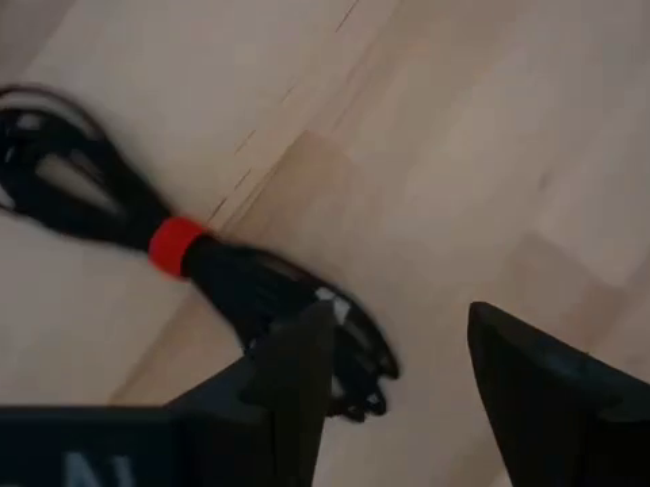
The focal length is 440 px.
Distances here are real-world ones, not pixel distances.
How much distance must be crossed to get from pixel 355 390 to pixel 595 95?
0.468 ft

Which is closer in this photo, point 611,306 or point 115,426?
point 115,426

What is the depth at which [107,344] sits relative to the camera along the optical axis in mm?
180

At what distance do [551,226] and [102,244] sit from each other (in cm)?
17.3

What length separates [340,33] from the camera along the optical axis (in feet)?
0.559

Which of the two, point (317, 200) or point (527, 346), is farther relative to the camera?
point (317, 200)

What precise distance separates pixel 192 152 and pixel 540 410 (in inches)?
6.02

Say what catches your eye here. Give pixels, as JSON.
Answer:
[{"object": "red band", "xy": [176, 246]}]

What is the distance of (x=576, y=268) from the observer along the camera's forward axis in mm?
156

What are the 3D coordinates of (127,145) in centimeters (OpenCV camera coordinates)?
(-7.7, -3.9, 18.1)

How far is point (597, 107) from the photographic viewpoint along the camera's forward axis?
0.156 meters

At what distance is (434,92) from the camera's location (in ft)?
0.541

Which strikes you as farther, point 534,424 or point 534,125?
point 534,125

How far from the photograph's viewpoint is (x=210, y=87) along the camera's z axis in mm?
177

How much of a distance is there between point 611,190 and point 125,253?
18.9 cm

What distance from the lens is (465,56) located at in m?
0.163

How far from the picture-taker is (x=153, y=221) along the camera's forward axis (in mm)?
168

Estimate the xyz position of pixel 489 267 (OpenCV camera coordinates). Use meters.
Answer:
(0.062, 0.009, 0.161)
